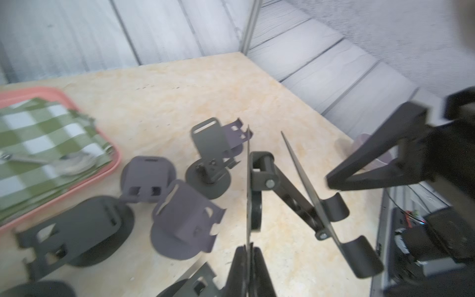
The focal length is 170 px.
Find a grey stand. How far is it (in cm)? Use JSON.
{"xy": [183, 222], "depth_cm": 20.3}
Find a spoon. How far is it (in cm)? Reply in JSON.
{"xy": [73, 163], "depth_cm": 23.5}
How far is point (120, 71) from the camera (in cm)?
40.6
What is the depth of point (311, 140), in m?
0.51
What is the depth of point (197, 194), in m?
0.23
